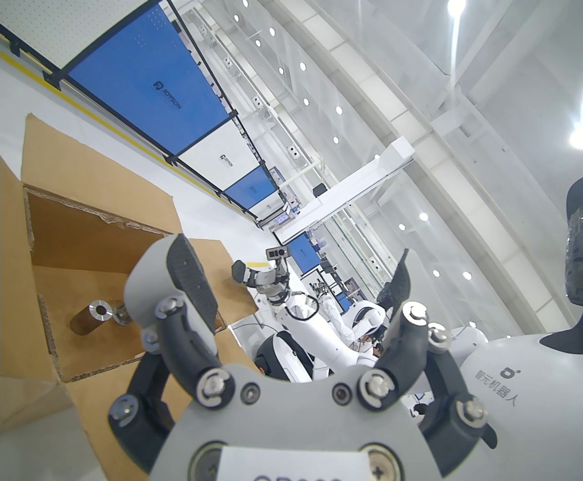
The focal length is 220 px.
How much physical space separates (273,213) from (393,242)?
19.685 feet

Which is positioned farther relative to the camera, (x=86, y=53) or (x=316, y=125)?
(x=316, y=125)

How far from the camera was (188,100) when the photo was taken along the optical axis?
95.46 inches

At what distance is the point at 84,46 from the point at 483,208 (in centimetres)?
921.7

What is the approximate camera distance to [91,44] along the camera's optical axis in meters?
1.53

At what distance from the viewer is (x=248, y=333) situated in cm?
205.0

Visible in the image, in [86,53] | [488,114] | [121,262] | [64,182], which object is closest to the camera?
[64,182]

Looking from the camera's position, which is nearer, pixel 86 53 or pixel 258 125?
pixel 86 53

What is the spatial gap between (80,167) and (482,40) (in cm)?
682.1

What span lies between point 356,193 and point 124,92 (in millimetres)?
6849

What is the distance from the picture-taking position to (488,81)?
4.55 m

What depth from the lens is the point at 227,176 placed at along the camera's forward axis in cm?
403.4

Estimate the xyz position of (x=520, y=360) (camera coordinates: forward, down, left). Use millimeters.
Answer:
(271, 166, -308)

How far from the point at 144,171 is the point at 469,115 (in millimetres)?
7640

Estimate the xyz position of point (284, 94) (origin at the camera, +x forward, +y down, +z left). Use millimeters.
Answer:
(9857, -6763, 560)

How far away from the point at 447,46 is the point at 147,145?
22.198ft

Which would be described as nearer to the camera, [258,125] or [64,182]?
[64,182]

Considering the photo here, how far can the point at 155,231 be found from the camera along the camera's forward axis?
43.6cm

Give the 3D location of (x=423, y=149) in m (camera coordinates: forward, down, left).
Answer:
(6.786, -2.890, -4.029)

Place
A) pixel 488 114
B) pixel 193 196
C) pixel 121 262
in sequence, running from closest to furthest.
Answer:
pixel 121 262, pixel 193 196, pixel 488 114

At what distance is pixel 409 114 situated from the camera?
269.17 inches

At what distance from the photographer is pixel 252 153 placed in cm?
388.2

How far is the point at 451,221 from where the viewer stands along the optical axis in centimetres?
760.7
